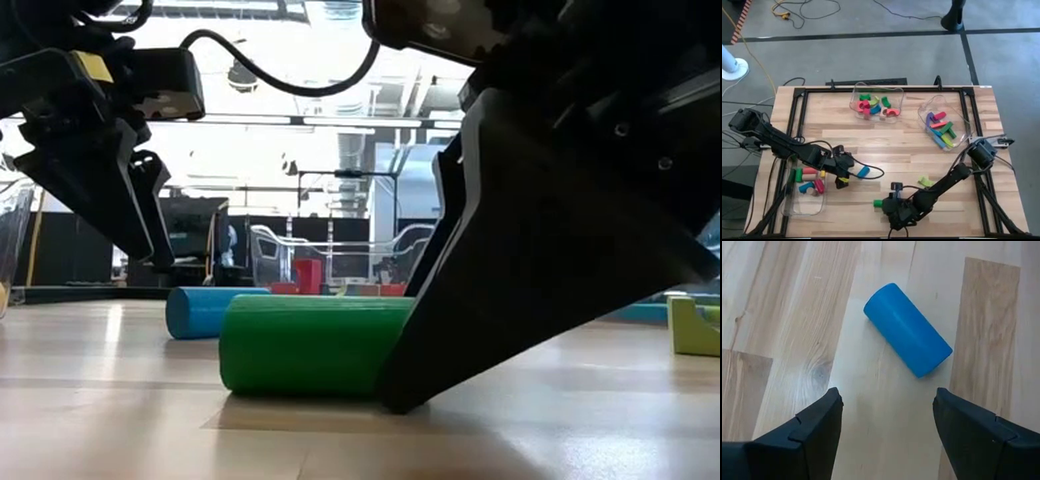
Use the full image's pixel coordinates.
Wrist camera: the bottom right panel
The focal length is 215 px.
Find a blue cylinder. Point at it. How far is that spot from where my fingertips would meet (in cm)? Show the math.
Where the fingertips would meet: at (886, 400), depth ~ 11.0 cm
Blue cylinder: at (908, 329), depth ~ 13.6 cm
Forward = object depth - fingertip depth = 13.6 - 11.0 = 2.6 cm
Right of the fingertips ~ 1.6 cm
Down from the fingertips ~ -4.0 cm
Straight-line distance = sqrt(forward**2 + right**2 + down**2) = sqrt(2.6**2 + 1.6**2 + (-4.0)**2) = 5.0 cm
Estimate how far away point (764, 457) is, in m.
0.040
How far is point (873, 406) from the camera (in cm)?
15.2
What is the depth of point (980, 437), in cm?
6.8
